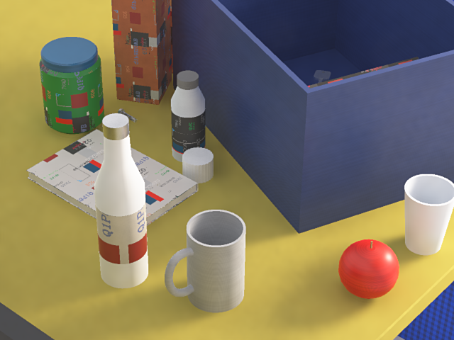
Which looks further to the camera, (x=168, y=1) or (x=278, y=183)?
(x=168, y=1)

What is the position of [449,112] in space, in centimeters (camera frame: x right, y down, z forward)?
(29.5, -7.6, 147.6)

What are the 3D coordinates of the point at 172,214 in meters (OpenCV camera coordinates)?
(-0.073, 0.060, 1.501)

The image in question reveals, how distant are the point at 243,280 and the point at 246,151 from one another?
260mm

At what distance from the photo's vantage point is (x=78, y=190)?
1.52 meters

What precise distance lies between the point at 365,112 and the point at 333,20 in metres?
0.45

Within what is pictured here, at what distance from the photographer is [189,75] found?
153.9cm

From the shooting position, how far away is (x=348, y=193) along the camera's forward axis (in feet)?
4.83

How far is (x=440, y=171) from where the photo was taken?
1534mm

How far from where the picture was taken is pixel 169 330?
1.32 meters

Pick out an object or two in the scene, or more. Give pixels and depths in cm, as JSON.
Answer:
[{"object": "jar", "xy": [72, 85], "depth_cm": 159.4}, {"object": "cap", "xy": [198, 164], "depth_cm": 154.0}]

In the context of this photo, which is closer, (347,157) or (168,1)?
(347,157)

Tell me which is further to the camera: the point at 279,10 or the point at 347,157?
the point at 279,10

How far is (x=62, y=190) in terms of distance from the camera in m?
1.52

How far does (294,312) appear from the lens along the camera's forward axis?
4.428ft

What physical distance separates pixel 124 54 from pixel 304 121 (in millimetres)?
414

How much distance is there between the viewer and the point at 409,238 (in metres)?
1.43

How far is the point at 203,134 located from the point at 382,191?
269 mm
